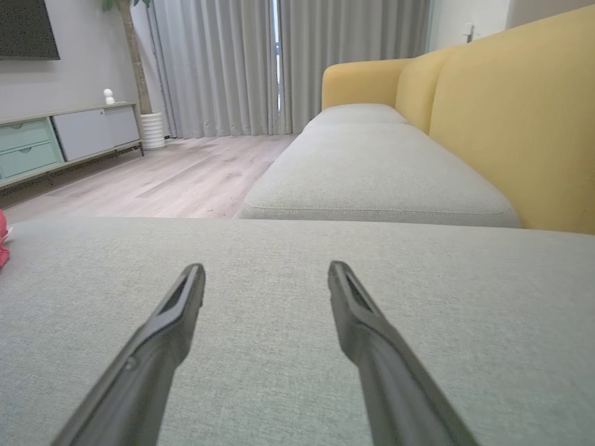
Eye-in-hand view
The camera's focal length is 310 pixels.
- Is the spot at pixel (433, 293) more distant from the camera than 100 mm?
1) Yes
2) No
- 1
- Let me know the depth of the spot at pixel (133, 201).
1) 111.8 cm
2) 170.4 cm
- 2
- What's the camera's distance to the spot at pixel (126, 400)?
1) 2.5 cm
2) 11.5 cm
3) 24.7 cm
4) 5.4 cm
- 4
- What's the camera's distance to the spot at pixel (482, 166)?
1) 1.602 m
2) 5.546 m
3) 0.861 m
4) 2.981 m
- 3
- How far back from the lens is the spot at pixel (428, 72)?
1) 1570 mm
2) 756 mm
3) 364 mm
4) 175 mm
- 1
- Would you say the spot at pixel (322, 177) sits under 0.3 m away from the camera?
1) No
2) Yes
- 1
